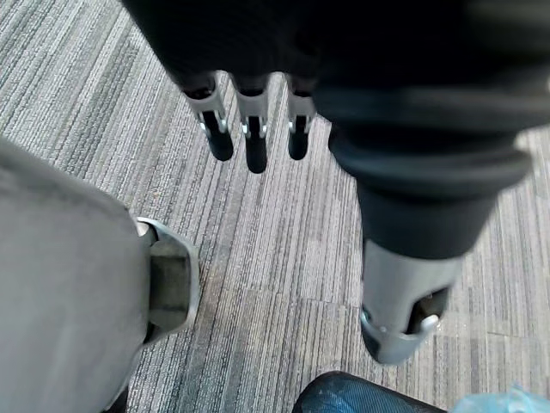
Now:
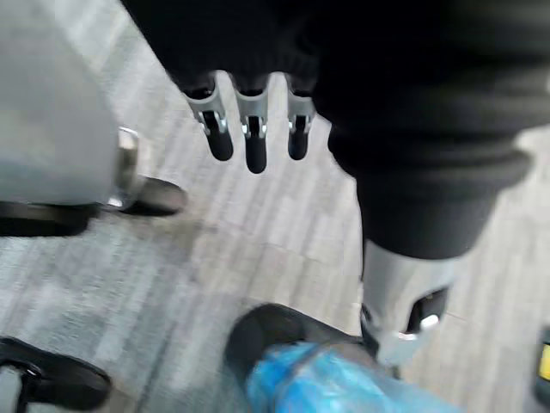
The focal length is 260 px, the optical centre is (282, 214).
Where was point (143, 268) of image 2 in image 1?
[162, 366]
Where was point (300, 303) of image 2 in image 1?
[353, 364]
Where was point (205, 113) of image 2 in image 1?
on the gripper
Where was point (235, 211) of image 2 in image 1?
[259, 268]
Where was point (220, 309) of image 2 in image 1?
[262, 397]
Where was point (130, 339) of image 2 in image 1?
out of view
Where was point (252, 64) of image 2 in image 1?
on the gripper
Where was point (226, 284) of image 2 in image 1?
[264, 362]
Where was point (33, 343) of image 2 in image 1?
out of view
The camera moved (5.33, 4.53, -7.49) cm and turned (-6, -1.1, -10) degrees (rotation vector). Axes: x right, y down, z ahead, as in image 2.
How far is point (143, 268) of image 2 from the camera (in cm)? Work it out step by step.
Same point in image 1: (162, 366)
Lens distortion: small
Corrected for the turn = (162, 366) rotated by (6, 1.1, 10) degrees = (153, 310)
Disparity in y = 310 − 268 = 42 px
Pixels from centre = 310 − 214 = 96 px
Depth = (focal length × move down − pixels from centre × move ahead) / disparity = (260 × 4.53 − 96 × (-7.49)) / 42 = (1177.8 − (-719.04)) / 42 = 1896.84 / 42 = 45.2 cm
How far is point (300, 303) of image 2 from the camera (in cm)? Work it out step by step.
Same point in image 1: (353, 364)
Lens distortion: small
Corrected for the turn = (353, 364) rotated by (6, 1.1, 10) degrees = (331, 340)
Disparity in y = 340 − 303 = 37 px
Pixels from centre = 340 − 214 = 126 px
Depth = (focal length × move down − pixels from centre × move ahead) / disparity = (260 × 4.53 − 126 × (-7.49)) / 37 = (1177.8 − (-943.74)) / 37 = 2121.54 / 37 = 57.3 cm
